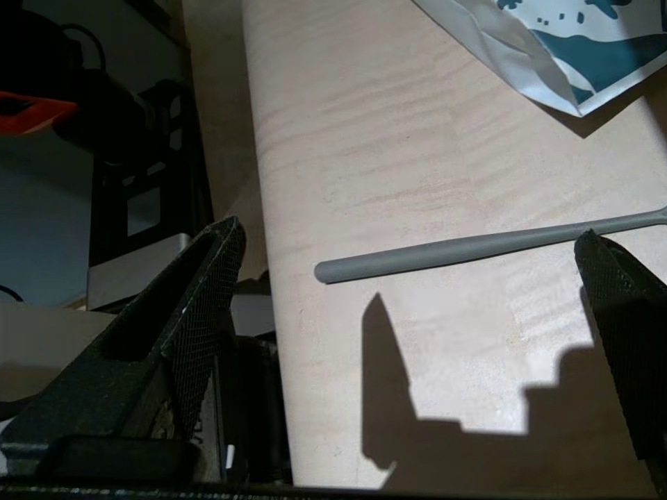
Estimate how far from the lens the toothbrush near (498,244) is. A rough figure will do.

Approx. 0.19 metres.

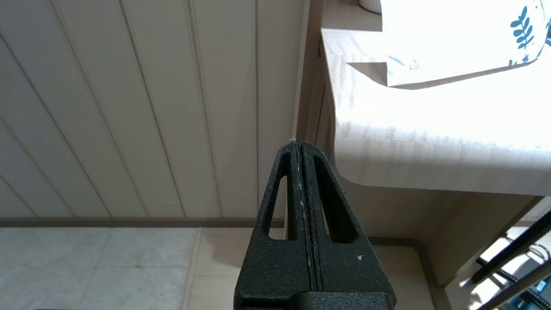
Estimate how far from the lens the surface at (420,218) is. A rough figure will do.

Approx. 1.00 metres.

